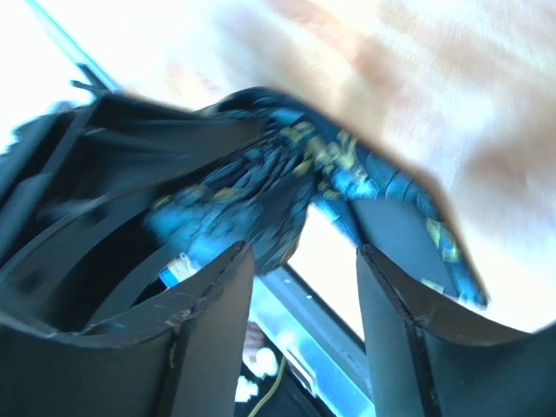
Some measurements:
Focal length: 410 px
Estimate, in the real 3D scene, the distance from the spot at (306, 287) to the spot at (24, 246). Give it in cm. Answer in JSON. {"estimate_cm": 26.1}
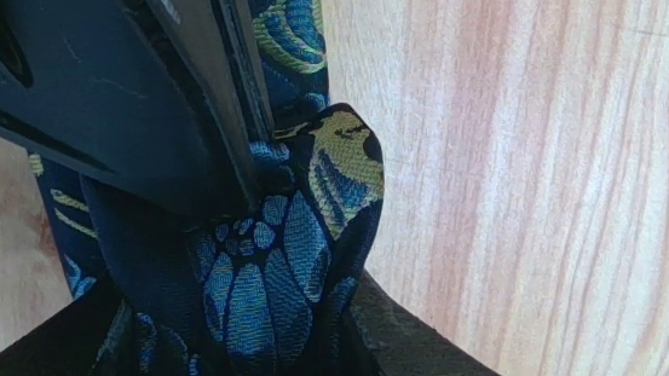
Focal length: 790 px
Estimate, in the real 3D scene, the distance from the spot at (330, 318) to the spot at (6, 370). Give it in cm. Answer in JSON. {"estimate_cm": 4.6}
